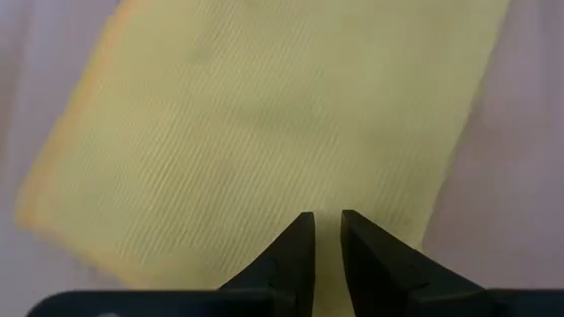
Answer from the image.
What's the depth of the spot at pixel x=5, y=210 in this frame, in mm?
146 millimeters
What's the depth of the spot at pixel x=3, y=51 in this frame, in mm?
163 millimeters
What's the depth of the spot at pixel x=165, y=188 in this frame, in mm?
131 millimeters
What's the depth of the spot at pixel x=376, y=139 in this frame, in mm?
123 millimeters
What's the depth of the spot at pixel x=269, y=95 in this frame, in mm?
133 millimeters
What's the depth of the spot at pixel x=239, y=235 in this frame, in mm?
125 millimeters
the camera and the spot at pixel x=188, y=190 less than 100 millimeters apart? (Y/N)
N
